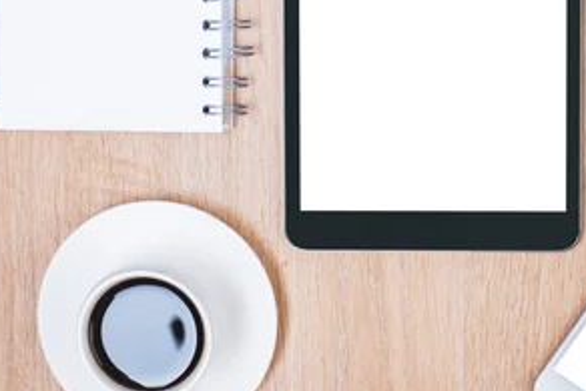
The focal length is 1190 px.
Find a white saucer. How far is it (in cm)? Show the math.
Location: (185, 263)
Endpoints: (51, 261), (273, 351)
Span in pixels = √((273 − 51)² + (351 − 261)²) = 240 px
Physical span ≈ 11.1 cm
Depth = focal length × physical span ÷ span in pixels = 1190 × 11.1 ÷ 240 = 55.0 cm
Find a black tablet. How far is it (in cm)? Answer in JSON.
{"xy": [434, 29], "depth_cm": 55.3}
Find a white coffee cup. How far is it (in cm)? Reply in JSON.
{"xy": [145, 341], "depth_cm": 52.5}
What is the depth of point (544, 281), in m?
0.560
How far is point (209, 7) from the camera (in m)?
0.551
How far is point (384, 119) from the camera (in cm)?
55.4
